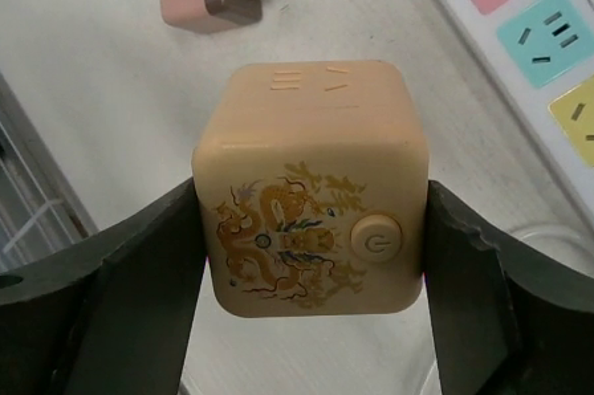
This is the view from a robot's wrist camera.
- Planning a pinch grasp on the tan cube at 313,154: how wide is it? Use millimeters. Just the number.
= 55
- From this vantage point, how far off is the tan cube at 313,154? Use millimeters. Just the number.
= 121
